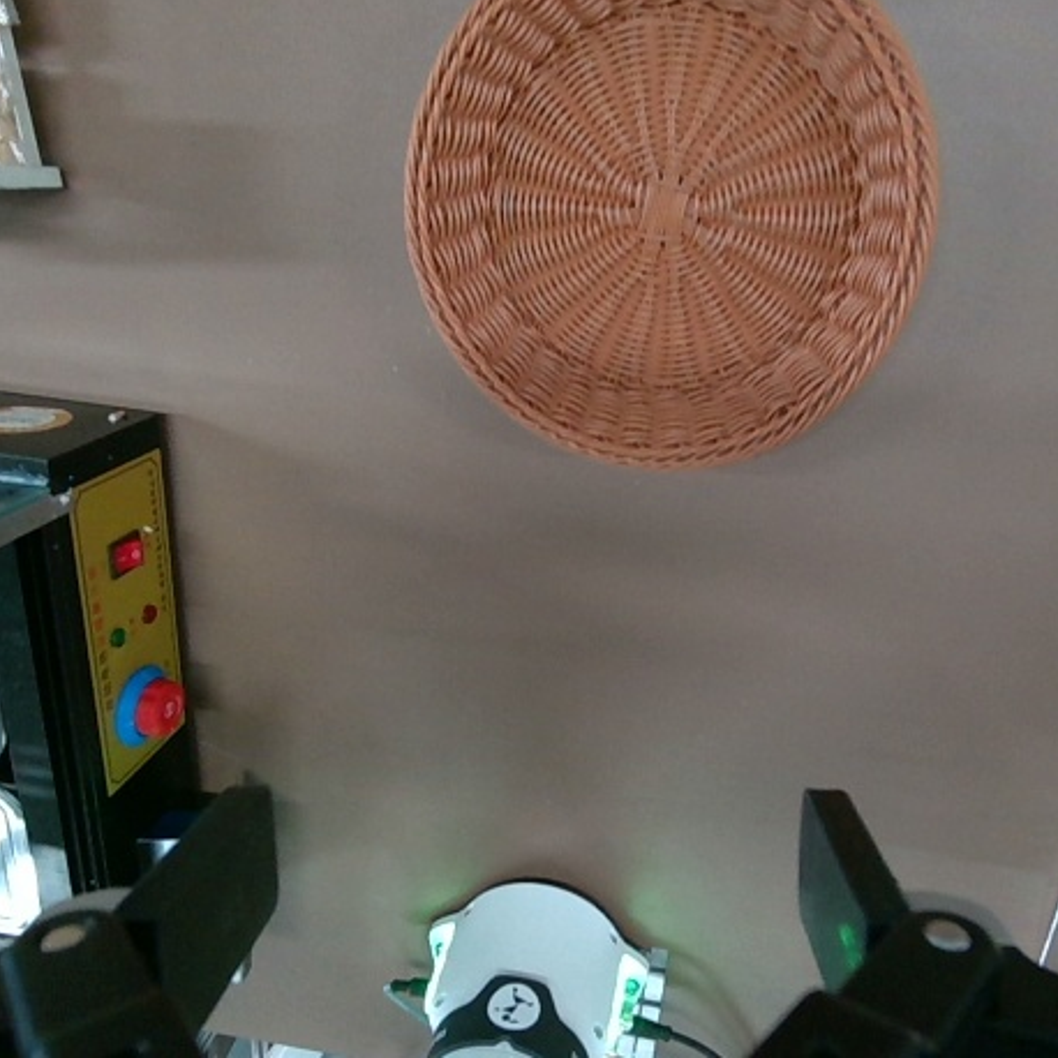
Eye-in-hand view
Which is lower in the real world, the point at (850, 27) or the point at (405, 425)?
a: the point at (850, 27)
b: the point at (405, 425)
b
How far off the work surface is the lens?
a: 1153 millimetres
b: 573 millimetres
b
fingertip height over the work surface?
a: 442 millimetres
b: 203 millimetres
a
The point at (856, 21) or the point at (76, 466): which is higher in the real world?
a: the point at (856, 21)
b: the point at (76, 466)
b
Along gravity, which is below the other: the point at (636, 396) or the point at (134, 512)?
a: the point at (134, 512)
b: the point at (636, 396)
b
